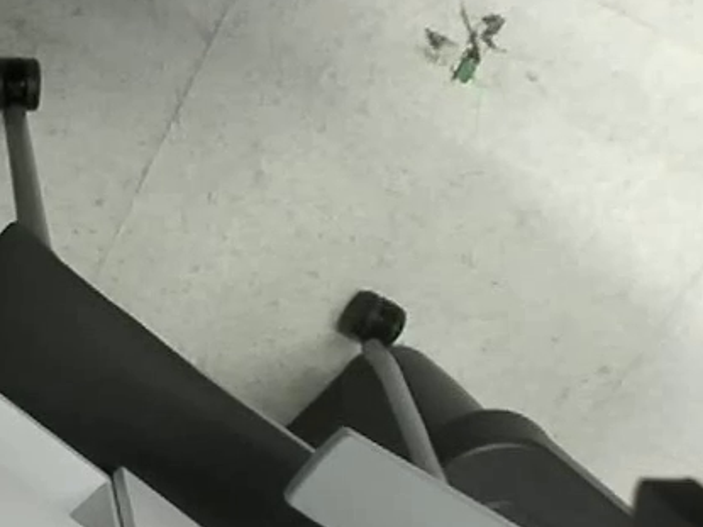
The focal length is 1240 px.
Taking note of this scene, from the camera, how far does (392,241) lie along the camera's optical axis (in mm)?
1404

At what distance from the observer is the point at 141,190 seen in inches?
51.24

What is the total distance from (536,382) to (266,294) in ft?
1.147

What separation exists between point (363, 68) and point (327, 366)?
0.341 metres

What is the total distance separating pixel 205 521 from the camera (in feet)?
2.850

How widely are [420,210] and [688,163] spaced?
0.289 meters

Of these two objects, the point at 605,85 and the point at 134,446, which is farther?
the point at 605,85

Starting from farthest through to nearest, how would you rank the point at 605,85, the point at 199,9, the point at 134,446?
the point at 605,85, the point at 199,9, the point at 134,446

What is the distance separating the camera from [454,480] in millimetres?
1154

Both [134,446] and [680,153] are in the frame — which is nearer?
[134,446]

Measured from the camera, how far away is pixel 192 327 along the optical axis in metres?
1.381

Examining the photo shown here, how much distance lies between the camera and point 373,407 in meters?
1.286

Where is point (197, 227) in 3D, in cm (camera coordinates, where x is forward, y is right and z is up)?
(133.5, -16.3, 3.9)

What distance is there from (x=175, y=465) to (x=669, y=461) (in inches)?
36.70

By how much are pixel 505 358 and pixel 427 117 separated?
316 millimetres

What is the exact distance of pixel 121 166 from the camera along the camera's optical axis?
128.5 centimetres

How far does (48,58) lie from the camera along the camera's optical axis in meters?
1.217

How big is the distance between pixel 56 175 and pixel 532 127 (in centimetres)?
49.9

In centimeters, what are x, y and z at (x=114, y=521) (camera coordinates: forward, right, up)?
(75.8, -14.5, -16.0)

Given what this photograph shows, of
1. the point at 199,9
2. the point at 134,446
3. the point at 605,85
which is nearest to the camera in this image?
the point at 134,446

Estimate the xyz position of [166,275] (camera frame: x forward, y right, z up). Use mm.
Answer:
(1349, -198, -11)

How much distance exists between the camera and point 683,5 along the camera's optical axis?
138.0 cm
